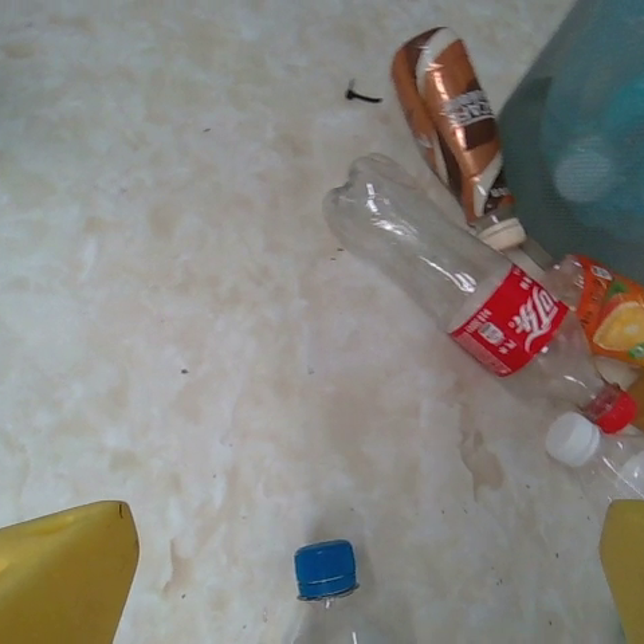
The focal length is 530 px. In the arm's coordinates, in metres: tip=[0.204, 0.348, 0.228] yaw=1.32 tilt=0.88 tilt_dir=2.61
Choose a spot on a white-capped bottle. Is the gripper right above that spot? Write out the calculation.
White-capped bottle: at (581, 443)
Going straight down, the gripper lands at: (241, 536)
Offset right in the picture ≈ 0.194 m
Offset up in the picture ≈ 0.051 m
Picture right, in the arm's axes = (cos(yaw), sin(yaw)) = (cos(1.32), sin(1.32)) = (0.248, 0.969)
Picture up, in the arm's axes = (-sin(yaw), cos(yaw)) = (-0.969, 0.248)
Move = offset right × picture right + offset up × picture up = 0.194 × (0.248, 0.969) + 0.051 × (-0.969, 0.248) = (-0.001, 0.201) m
Goal = tip + move = (0.204, 0.348) + (-0.001, 0.201) = (0.203, 0.549) m
Length of the move = √((-0.001)² + 0.201²) = 0.201 m
Lined up (within 0.02 m)? 0.201 ≥ 0.02, so no
